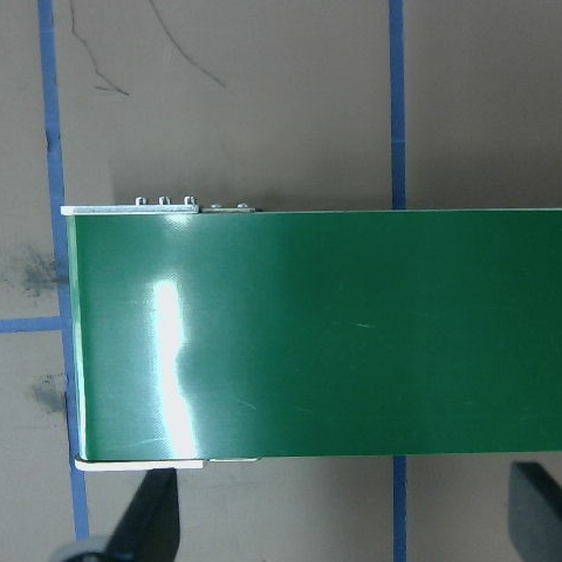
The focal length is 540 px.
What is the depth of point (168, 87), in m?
0.379
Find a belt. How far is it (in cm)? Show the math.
Pixel: (388, 340)
Edges: (365, 212), (372, 454)
Apparent size = √((372 - 365)² + (454 - 212)²) = 242 px
Physical size ≈ 15.0 cm
Depth = focal length × physical size / apparent size = 540 × 15.0 / 242 = 33.5 cm
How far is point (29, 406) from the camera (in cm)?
39.9
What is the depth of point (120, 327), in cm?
32.6
